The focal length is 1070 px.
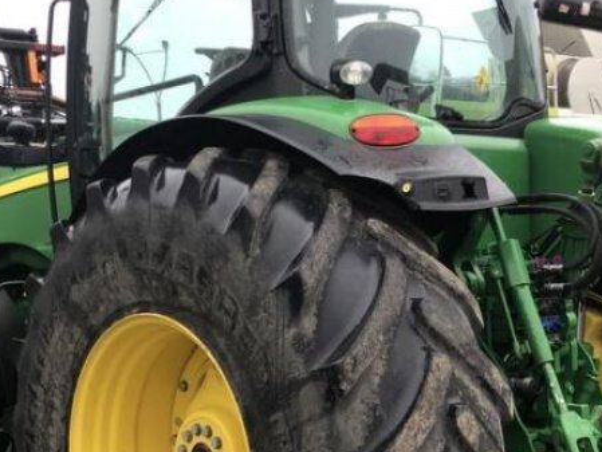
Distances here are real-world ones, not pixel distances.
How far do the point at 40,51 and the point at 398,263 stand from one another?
4.68 meters

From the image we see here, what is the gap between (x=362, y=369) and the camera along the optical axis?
6.70 ft

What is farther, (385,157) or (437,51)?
(437,51)

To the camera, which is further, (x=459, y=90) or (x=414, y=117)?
(x=459, y=90)

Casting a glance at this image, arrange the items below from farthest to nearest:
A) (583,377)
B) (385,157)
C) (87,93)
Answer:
(87,93), (583,377), (385,157)

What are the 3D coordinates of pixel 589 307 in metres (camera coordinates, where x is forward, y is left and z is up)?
(3.24, -0.87, -0.25)

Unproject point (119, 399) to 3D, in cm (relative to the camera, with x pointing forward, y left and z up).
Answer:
(270, 46, -44)

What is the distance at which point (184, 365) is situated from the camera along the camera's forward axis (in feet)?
9.01

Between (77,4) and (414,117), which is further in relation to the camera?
(77,4)

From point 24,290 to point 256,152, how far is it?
1.58m

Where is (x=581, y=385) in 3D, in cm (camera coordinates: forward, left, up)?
(271, -71, -41)

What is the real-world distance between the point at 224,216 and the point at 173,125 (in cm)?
42

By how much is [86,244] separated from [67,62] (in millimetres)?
1116

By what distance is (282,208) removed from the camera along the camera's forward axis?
2.23 m

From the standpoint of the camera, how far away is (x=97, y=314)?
2.60 metres

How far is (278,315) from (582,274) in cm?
98

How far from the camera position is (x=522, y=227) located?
10.1ft

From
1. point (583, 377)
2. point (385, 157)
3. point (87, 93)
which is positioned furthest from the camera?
point (87, 93)

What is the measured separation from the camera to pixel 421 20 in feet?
9.83

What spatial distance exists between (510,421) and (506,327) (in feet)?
1.14

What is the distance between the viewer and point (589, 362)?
2.72 meters

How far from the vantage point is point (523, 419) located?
8.52 feet

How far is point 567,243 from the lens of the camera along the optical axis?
2963 millimetres
